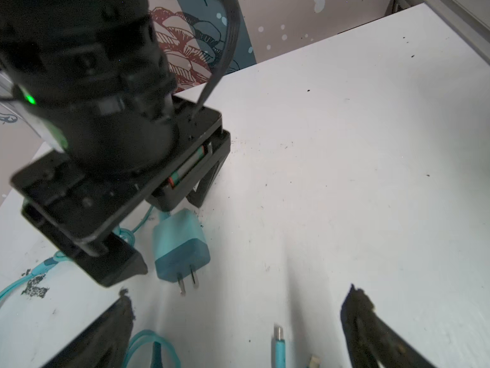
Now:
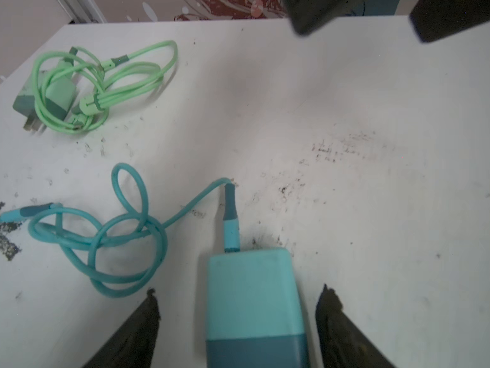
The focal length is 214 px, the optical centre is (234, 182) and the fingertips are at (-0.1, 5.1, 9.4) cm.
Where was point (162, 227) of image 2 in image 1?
[131, 230]
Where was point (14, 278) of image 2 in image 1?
[48, 304]
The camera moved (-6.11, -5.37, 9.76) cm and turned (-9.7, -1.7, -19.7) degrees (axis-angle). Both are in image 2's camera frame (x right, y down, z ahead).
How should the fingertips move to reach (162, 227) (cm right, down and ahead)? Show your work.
Same point in image 1: (131, 230)
Lens distortion: small
With the camera's turn undone = (131, 230) rotated by (9.7, 1.7, 19.7) degrees = (136, 158)
Shift in y = 158 - 227 = -69 px
Pixels from centre = 158 - 182 = -24 px
Depth = (focal length · move down - pixels from centre · move ahead) / shift = (214 · (-5.37) - (-24) · 9.76) / (-69) = (-1149.18 - (-234.24)) / (-69) = -914.94 / (-69) = 13.3 cm
Right of the camera ≈ -4.5 cm
Down from the camera ≈ 2.6 cm
From the fingertips = (right, down, depth) - fingertips = (-4.5, 2.6, 13.3) - (-0.1, 5.1, 9.4) = (-4.4, -2.5, 3.9) cm
Between the fingers? no
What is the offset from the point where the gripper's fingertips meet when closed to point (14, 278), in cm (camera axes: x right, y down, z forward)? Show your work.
Same point in image 1: (48, 304)
Lens distortion: small, but non-square pixels can throw off triangulation
Depth ≈ 15.1 cm
Right of the camera ≈ -15.6 cm
Down from the camera ≈ 6.4 cm
From the fingertips = (right, down, depth) - fingertips = (-15.6, 6.4, 15.1) - (-0.1, 5.1, 9.4) = (-15.5, 1.3, 5.7) cm
Between the fingers? no
